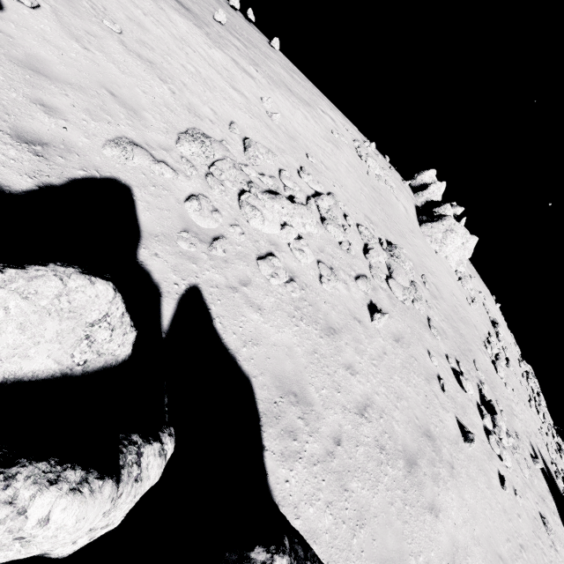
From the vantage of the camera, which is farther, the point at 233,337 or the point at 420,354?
the point at 420,354

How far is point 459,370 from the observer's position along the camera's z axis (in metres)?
14.3

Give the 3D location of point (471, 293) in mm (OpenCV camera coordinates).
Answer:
(16423, 957, 24500)

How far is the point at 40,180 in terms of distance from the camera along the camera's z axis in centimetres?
482

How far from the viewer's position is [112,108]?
270 inches

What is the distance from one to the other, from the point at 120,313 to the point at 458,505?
11009mm

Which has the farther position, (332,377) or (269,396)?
(332,377)

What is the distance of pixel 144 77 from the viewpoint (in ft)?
27.9

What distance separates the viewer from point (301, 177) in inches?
477

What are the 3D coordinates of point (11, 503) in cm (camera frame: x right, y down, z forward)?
(-147, 121, 153)

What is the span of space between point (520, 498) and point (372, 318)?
10671 mm

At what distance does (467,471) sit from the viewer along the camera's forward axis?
387 inches

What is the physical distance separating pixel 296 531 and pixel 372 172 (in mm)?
21897

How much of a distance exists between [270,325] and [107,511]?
4.85 meters

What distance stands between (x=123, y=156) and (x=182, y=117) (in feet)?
11.4

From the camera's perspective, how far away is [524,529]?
11.1 metres

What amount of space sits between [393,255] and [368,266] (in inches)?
112

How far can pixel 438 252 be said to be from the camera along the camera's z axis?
23.0m

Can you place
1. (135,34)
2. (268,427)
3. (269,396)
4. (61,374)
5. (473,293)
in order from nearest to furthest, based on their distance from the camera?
(61,374) → (268,427) → (269,396) → (135,34) → (473,293)

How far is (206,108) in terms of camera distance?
1005 cm

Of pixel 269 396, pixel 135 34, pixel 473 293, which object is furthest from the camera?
pixel 473 293

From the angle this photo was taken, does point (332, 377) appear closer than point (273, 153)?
Yes

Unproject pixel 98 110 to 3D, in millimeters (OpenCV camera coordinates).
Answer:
(-4243, -3958, 6512)
